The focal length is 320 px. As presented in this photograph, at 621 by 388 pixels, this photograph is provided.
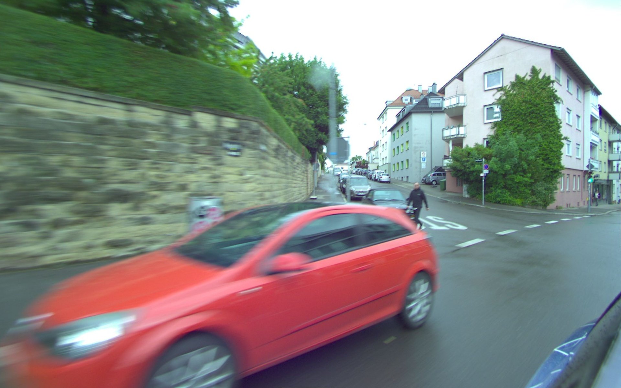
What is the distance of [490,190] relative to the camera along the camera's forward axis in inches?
1024

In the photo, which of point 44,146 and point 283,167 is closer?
point 44,146

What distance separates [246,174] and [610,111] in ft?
175

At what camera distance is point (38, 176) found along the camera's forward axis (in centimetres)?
525

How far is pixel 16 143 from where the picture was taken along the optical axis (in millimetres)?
5118

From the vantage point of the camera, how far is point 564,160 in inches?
962

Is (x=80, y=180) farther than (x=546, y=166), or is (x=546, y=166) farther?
(x=546, y=166)

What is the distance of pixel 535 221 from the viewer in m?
13.8

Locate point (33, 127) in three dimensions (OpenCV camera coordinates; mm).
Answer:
(-4488, -994, 5285)

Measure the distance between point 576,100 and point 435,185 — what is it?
51.5ft

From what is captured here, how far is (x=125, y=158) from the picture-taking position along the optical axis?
6096 millimetres

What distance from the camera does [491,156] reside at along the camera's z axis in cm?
2548

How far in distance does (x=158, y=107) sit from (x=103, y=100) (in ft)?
3.12

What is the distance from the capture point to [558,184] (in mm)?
23874

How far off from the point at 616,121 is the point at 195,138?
62899mm

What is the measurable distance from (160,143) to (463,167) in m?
26.4

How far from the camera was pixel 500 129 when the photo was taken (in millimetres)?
27303

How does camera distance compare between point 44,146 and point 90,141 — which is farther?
point 90,141

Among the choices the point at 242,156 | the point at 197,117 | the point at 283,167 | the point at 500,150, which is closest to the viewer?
the point at 197,117

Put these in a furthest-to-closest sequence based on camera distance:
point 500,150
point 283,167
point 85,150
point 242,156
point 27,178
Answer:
point 500,150, point 283,167, point 242,156, point 85,150, point 27,178

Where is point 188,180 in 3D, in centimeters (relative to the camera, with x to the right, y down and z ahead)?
(-251, -20, 687)

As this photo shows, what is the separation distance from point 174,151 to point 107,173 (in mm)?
1284

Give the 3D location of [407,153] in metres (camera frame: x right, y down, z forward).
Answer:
(15.94, -5.67, 50.73)
